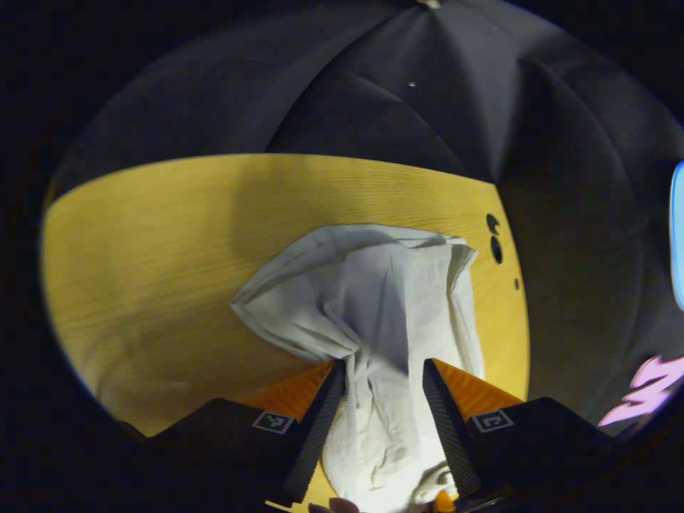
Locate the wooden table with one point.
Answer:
(140,249)

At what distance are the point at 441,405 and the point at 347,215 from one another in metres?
0.153

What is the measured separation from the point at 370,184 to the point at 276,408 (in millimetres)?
195

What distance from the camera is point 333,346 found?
12.9 centimetres

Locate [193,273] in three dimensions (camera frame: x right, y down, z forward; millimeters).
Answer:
(-83, 10, 106)

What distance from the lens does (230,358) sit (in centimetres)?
10.4

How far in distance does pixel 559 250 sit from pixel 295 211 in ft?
1.626

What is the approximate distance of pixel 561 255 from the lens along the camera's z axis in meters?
0.303

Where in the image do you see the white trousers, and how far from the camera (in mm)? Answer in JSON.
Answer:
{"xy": [368, 285], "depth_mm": 151}

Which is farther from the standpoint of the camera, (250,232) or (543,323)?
(543,323)

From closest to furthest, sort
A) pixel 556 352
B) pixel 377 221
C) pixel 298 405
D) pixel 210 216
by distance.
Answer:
1. pixel 298 405
2. pixel 210 216
3. pixel 377 221
4. pixel 556 352

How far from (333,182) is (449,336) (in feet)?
0.644

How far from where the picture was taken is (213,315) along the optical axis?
0.350 ft

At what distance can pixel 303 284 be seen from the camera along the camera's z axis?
5.25 inches

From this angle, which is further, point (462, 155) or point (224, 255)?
point (462, 155)

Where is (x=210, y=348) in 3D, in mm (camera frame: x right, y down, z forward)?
(-74, 54, 100)

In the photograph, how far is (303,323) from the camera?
0.127 metres

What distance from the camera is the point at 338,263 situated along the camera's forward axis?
0.480ft

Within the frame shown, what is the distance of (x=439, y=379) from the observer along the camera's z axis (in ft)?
0.314
